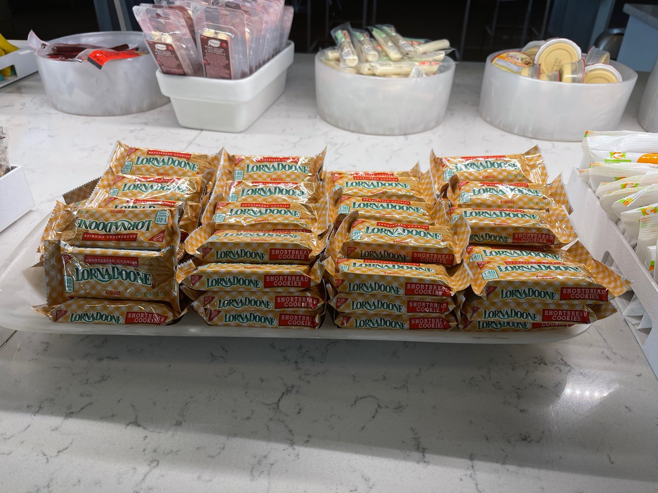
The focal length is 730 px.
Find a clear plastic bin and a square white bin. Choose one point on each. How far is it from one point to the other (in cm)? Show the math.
Clear plastic bin: at (552, 104), depth ≈ 108.8 cm
Square white bin: at (226, 95), depth ≈ 108.0 cm
Difference across the image ≈ 48.5 cm
Depth difference = 108.8 − 108.0 = 0.8 cm
Straight-line distance = √(difference across the image² + depth difference²) = √(48.5² + 0.8²) = 48.5 cm
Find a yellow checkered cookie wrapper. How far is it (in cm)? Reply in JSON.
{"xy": [544, 277], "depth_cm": 66.8}
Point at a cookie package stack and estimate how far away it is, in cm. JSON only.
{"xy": [521, 247], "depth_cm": 71.9}
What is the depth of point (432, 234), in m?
0.705
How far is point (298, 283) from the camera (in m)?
0.671
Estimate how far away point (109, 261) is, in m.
0.677
